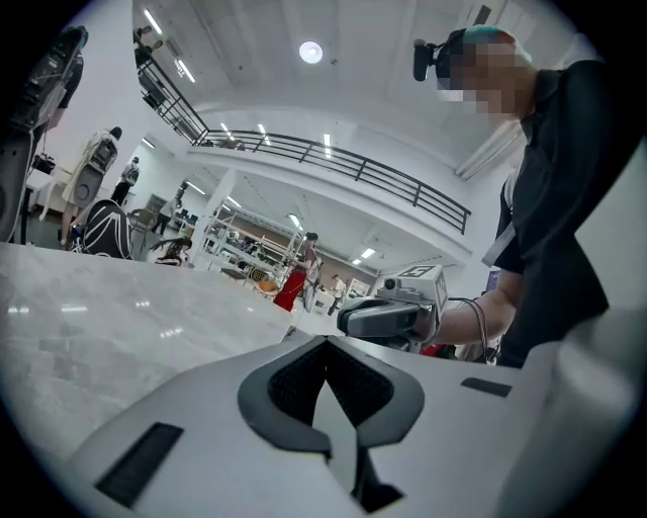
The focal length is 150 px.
Operator: If you measured straight from point (x=363, y=124) to point (x=193, y=358) with a ruler, what would you get? A rough figure will do.
Robot: 5.0 meters.
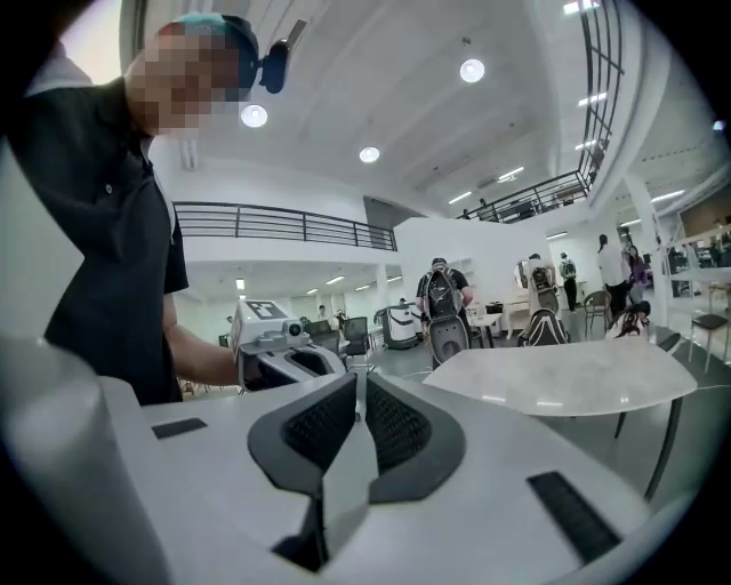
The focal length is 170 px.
Operator: If you measured straight from point (x=505, y=177) to point (x=262, y=152) with a ruler, what would you get? A rough figure will do.
Robot: 9.3 meters.
